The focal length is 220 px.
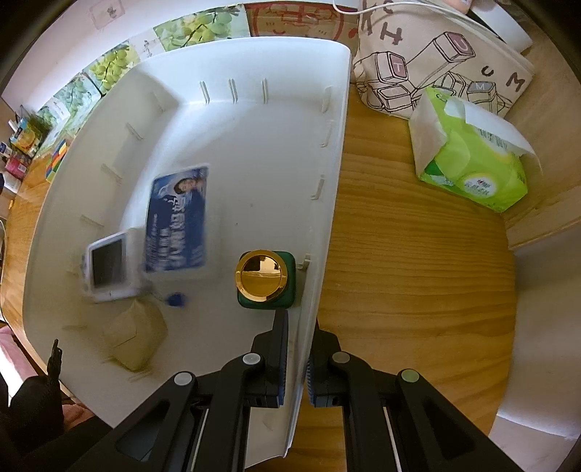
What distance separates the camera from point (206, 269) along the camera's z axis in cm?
17.1

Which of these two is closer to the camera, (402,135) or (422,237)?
(422,237)

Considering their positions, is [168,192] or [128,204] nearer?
[168,192]

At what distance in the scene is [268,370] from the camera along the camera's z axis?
75mm

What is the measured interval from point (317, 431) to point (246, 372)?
0.143m

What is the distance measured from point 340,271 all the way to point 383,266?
0.039 meters

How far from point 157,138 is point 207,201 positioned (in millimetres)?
130

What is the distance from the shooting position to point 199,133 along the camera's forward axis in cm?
20.7

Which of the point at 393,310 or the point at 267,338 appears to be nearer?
the point at 267,338

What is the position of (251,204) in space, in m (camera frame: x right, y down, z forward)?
(-0.036, -0.044, 0.186)

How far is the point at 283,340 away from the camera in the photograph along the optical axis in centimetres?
9.2

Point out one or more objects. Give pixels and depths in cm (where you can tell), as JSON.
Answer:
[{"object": "gold cap", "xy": [261, 277], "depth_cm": 13.7}, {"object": "printed cloth bag", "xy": [435, 54]}, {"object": "tan block", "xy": [133, 335], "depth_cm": 14.0}, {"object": "green tissue pack", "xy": [472, 163], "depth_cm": 14.3}, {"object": "blue card case", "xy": [178, 217], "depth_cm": 14.8}, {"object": "white bin", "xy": [254, 61]}]

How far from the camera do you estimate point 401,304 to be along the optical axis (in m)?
0.173

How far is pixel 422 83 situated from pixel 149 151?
1.038 ft

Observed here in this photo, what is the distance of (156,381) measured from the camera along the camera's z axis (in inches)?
5.69

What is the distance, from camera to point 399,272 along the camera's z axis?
17.9cm

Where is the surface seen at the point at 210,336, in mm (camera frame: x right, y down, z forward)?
(-65, 63, 159)

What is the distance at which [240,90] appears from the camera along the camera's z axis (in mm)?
204
